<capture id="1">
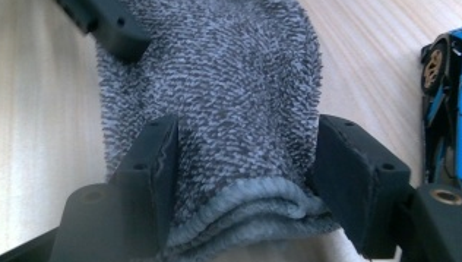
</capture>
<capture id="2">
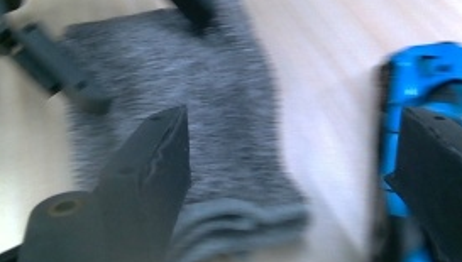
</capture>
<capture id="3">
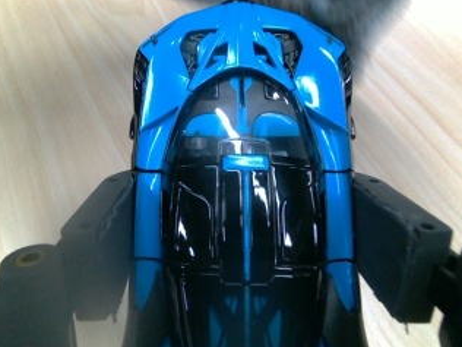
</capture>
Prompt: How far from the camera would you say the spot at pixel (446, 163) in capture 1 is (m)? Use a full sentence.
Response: The spot at pixel (446, 163) in capture 1 sits 0.111 meters from the camera.

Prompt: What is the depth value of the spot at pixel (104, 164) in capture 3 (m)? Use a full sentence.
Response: In camera coordinates, the spot at pixel (104, 164) in capture 3 has a depth of 0.193 meters.

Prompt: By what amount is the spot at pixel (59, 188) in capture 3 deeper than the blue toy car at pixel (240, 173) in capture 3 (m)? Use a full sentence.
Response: The offset in depth of the spot at pixel (59, 188) in capture 3 relative to the blue toy car at pixel (240, 173) in capture 3 is 0.109 meters.

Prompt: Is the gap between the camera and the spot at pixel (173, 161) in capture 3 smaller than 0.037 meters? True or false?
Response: false

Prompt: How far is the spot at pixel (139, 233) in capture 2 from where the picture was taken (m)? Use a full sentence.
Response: The depth of the spot at pixel (139, 233) in capture 2 is 0.066 meters.

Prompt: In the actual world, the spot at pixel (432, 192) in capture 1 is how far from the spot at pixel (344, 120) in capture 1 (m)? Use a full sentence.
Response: In the real scene, the spot at pixel (432, 192) in capture 1 and the spot at pixel (344, 120) in capture 1 are separated by 0.030 meters, point to point.

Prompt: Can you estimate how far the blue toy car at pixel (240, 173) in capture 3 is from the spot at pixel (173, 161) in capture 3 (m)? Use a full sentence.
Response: In the real scene, the spot at pixel (173, 161) in capture 3 and the blue toy car at pixel (240, 173) in capture 3 are separated by 0.017 meters, point to point.

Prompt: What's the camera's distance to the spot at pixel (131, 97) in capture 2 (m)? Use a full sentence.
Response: Looking through the camera, the spot at pixel (131, 97) in capture 2 is about 0.164 meters away.

